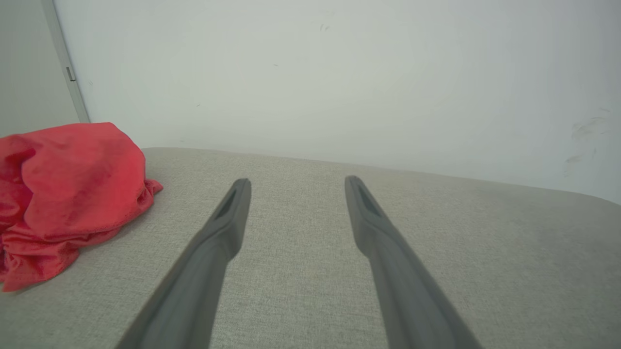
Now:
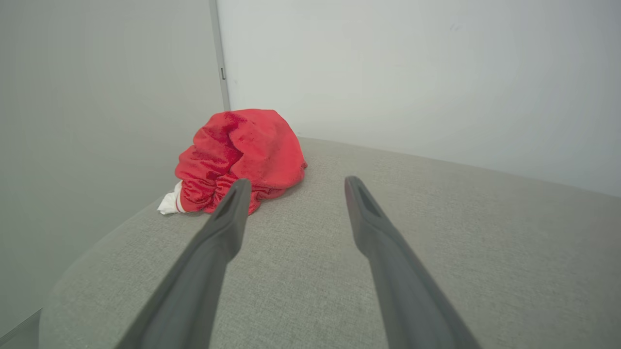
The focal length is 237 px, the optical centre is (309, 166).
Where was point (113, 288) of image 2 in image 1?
out of view
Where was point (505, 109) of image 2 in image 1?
[379, 107]
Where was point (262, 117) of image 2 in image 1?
[84, 135]
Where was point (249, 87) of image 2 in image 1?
[109, 89]
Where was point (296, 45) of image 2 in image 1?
[160, 39]
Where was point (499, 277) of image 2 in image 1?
[354, 296]
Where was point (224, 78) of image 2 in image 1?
[73, 80]
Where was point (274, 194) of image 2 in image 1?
[99, 238]
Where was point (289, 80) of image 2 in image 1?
[159, 80]
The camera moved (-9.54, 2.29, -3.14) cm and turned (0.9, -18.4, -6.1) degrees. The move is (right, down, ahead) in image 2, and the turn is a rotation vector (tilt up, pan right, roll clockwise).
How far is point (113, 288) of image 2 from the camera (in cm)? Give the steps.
Same point in image 1: out of view, so can't triangulate
Depth ≈ 23.2 cm
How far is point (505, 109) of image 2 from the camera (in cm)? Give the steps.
Same point in image 1: (379, 107)
Lens distortion: too large to triangulate
Depth ≈ 55.4 cm
